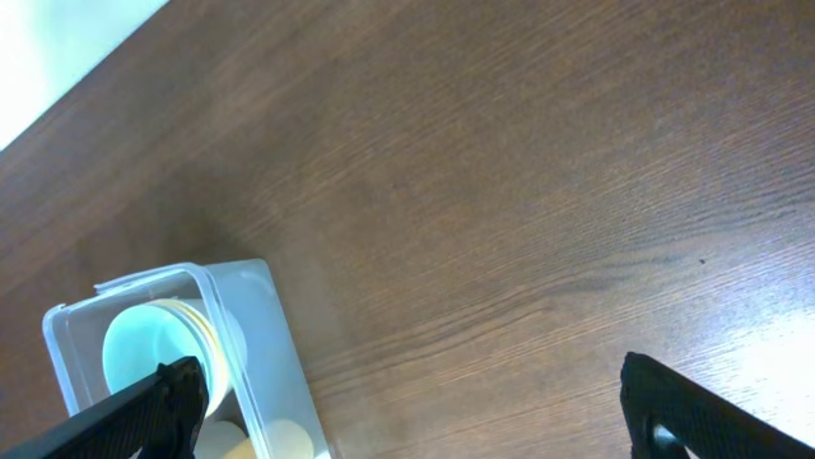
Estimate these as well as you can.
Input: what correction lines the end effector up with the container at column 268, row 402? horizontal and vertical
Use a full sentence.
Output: In the wrist camera view, aligning the jaws with the container at column 268, row 402 takes a move of 0.111 m to the left and 0.194 m down.
